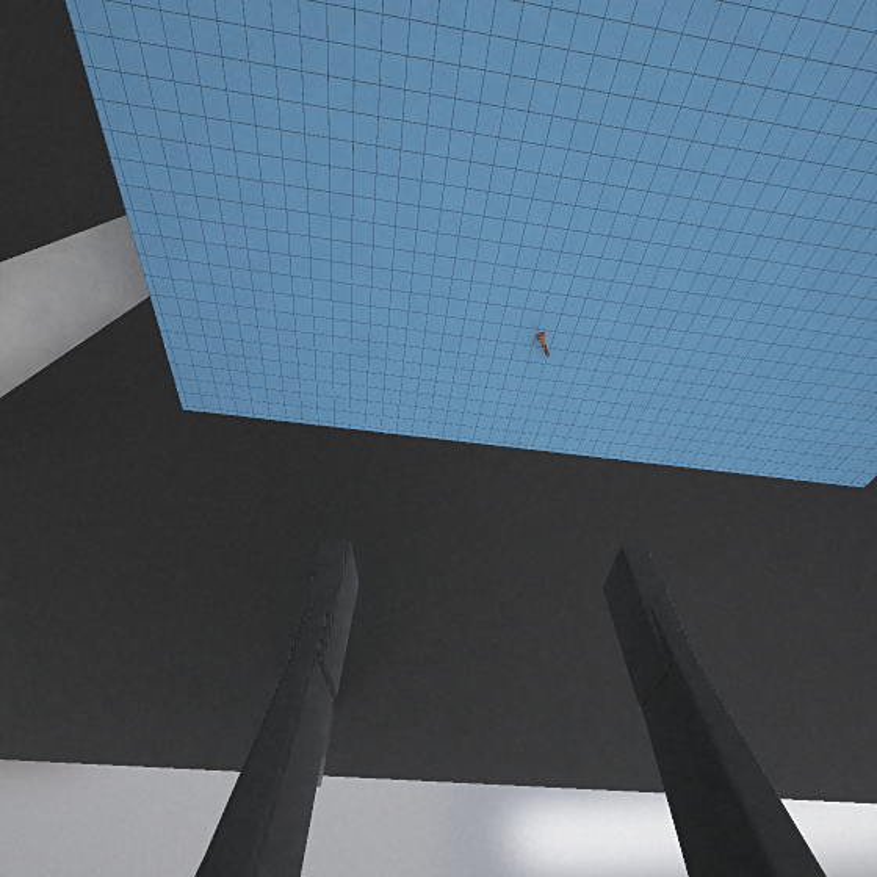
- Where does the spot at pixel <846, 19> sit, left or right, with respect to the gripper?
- right
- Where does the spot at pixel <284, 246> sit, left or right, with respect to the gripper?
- left
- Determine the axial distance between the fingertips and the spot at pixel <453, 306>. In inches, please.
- 8.9 inches
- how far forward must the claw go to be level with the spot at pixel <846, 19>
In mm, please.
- 229 millimeters
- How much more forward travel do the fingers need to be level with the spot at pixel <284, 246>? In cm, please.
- 22.5 centimeters
